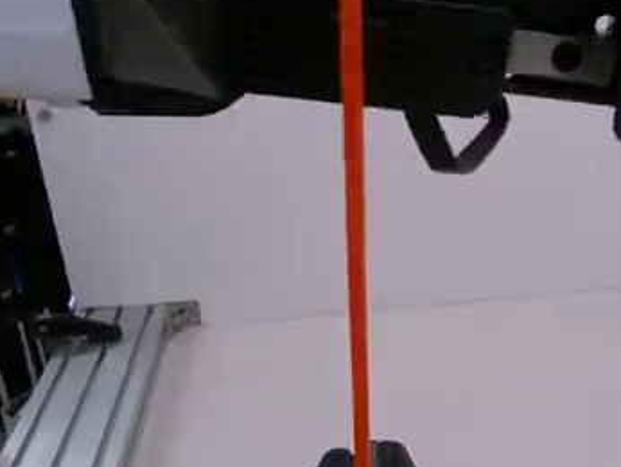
What's the depth to the spot at [390, 214]? Answer in cm. Answer in JSON. Answer: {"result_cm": 89.4}
camera to the spot at [460, 6] distance pls
Answer in cm. Answer in JSON. Answer: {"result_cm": 12.7}
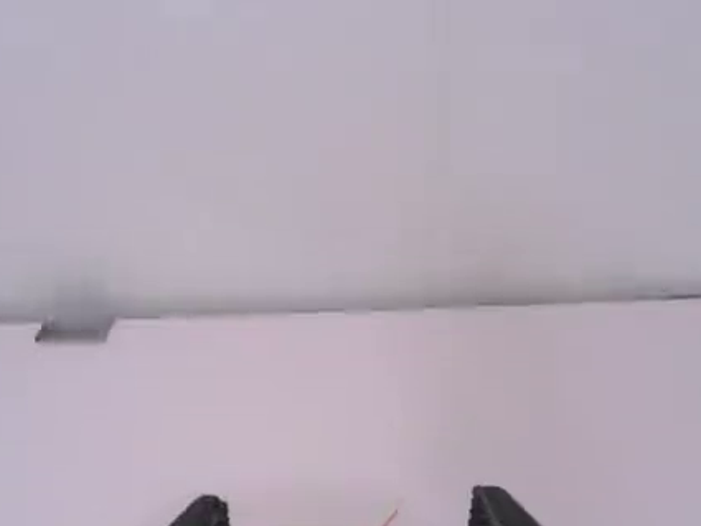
What's the depth to the spot at [578, 511]? Answer in cm. Answer in JSON. Answer: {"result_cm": 41.6}
camera to the spot at [426, 134] distance pls
Answer in cm. Answer in JSON. Answer: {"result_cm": 52.9}
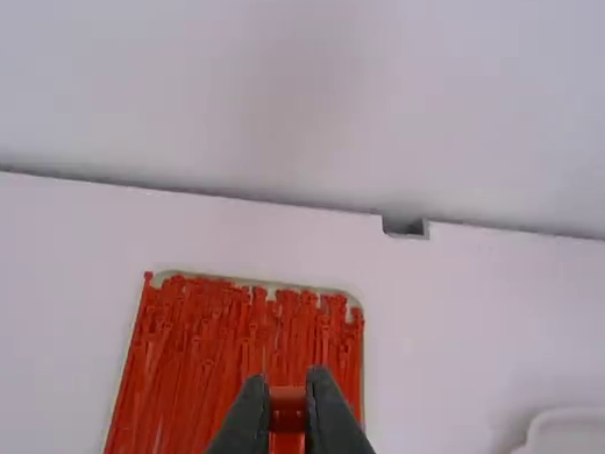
What's the depth to the spot at [434, 213]? Answer in cm. Answer in JSON. Answer: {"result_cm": 66.7}
camera to the spot at [128, 412] distance pls
Answer in cm. Answer in JSON. Answer: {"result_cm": 45.5}
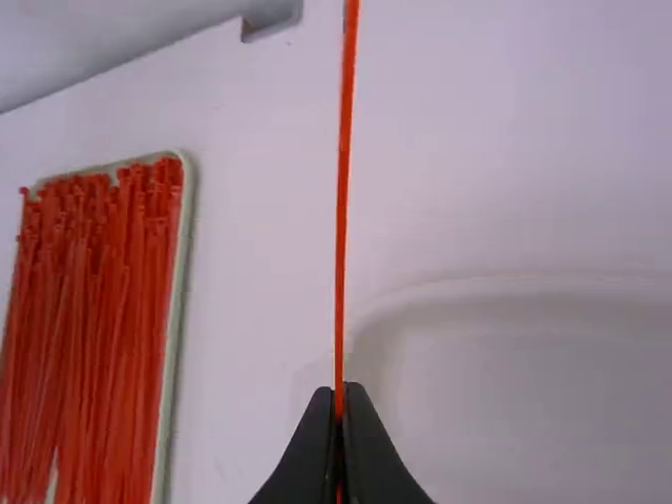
What's the depth to the spot at [587, 267]? Answer in cm. Answer in JSON. Answer: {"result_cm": 21.0}
camera to the spot at [134, 145] distance pls
Answer in cm. Answer in JSON. Answer: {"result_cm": 40.9}
